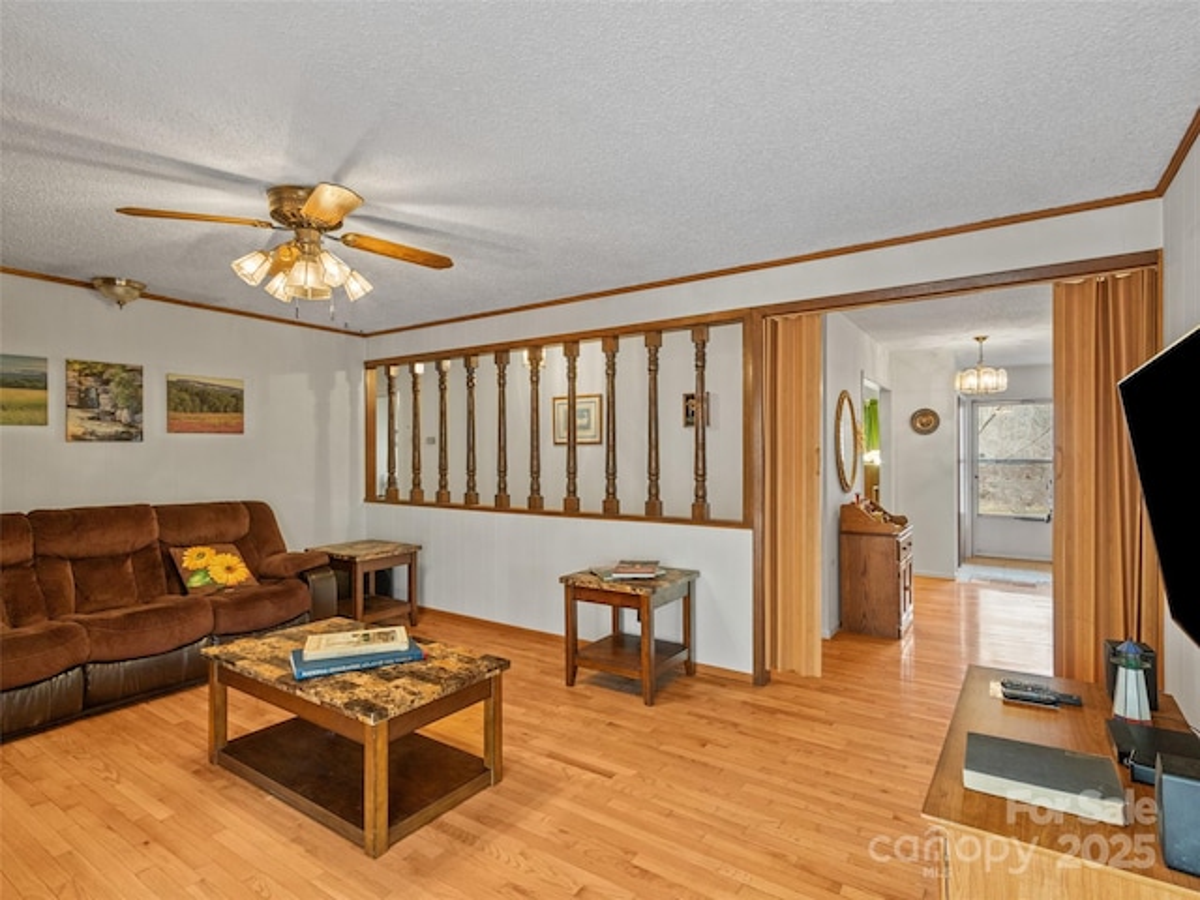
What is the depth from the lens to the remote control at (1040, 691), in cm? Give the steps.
Opposite edges: (1000, 687), (1082, 701)
Actual size across the view ≈ 26.0 cm
Size in the image = sqrt((1082 - 1000)^2 + (701 - 687)^2) = 83 px
Focal length ≈ 650 px
Depth = focal length * actual size / size in the image = 650 * 26.0 / 83 = 203.6 cm
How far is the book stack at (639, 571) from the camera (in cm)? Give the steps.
Opposite edges: (610, 571), (663, 571)
Actual size across the view ≈ 30.3 cm
Size in the image = 663 - 610 = 53 px
Depth = focal length * actual size / size in the image = 650 * 30.3 / 53 = 371.6 cm
